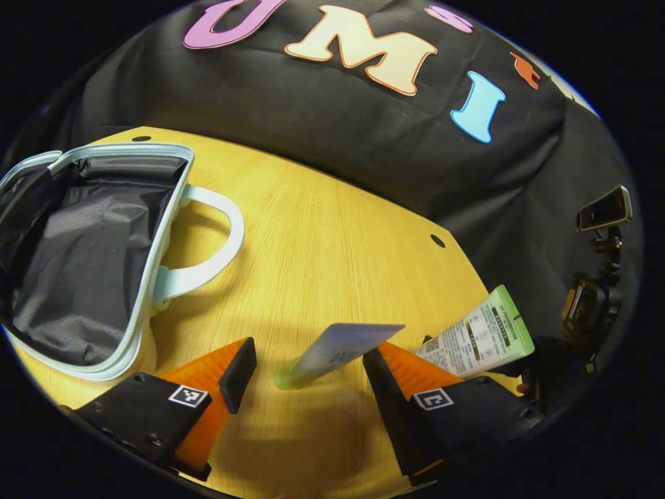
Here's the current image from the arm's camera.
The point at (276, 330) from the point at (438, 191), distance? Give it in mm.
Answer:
about 599 mm
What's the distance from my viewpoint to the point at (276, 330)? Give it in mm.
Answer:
about 180 mm
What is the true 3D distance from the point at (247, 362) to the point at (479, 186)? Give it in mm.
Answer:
about 743 mm
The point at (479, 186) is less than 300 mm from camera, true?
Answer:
no
